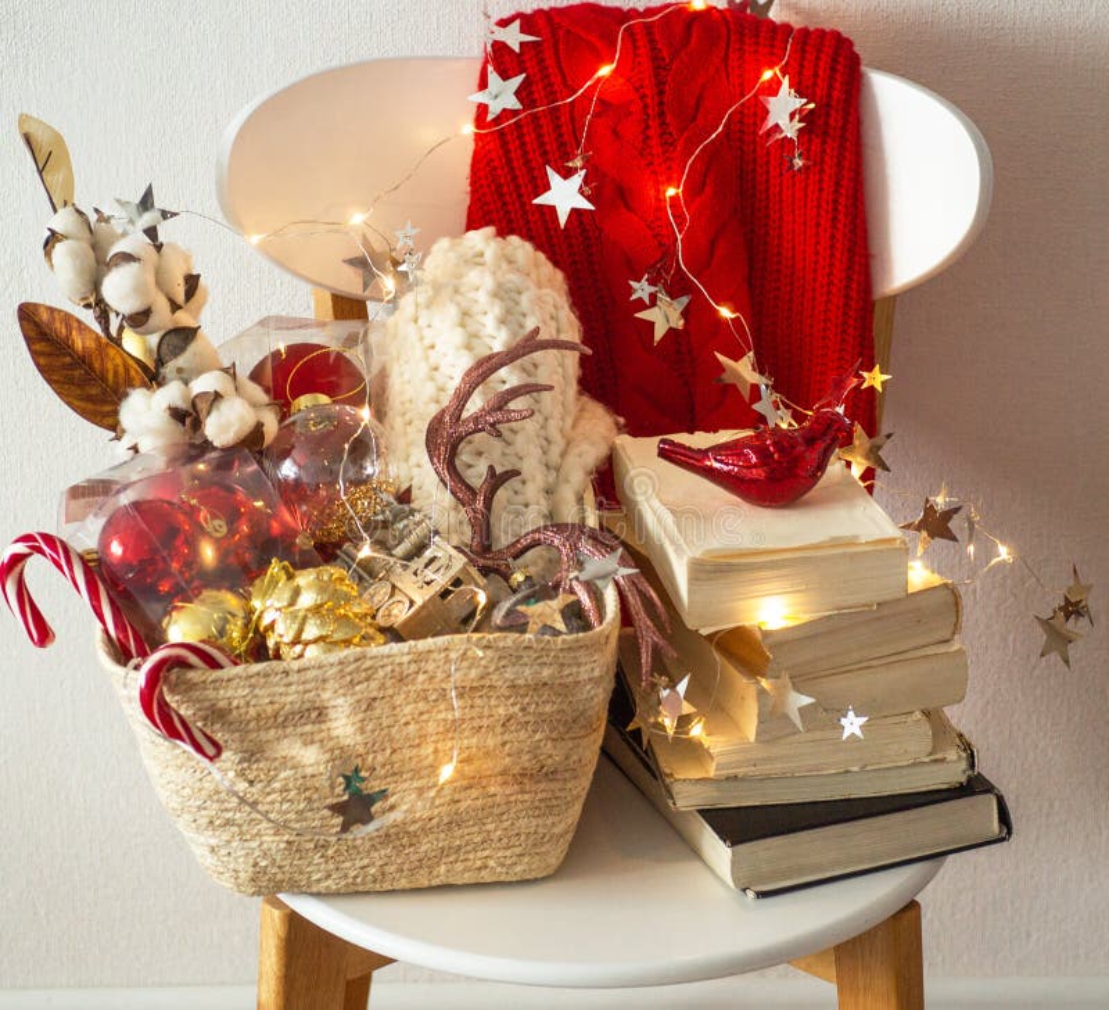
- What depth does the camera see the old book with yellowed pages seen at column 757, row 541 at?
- around 95.8 cm
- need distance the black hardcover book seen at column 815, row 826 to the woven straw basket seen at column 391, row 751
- around 24.6 cm
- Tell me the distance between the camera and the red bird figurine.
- around 98.6 cm
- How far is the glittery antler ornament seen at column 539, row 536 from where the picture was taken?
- around 96.4 cm
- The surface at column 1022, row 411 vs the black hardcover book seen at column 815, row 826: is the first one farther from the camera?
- yes
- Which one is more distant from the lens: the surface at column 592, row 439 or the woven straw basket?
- the surface at column 592, row 439
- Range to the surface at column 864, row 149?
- around 113.0 cm
